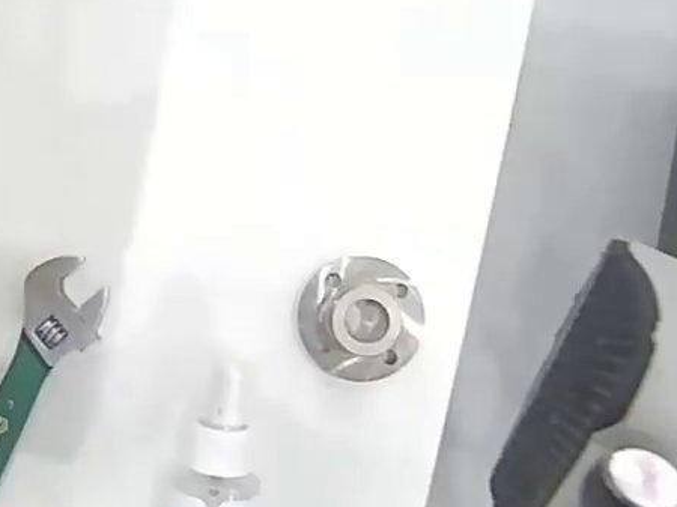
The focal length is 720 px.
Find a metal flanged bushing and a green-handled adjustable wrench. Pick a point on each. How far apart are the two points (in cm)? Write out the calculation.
Metal flanged bushing: pixel (358, 312), depth ~ 30.9 cm
Green-handled adjustable wrench: pixel (57, 328), depth ~ 32.8 cm
Offset in the image plane ~ 13.4 cm
Depth offset = 32.8 - 30.9 = 1.9 cm
Distance = sqrt(offset in the image plane**2 + depth offset**2) = sqrt(13.4**2 + 1.9**2) = 13.5 cm
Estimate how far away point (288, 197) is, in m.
0.33
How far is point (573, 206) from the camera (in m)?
0.93
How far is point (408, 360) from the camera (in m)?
0.32
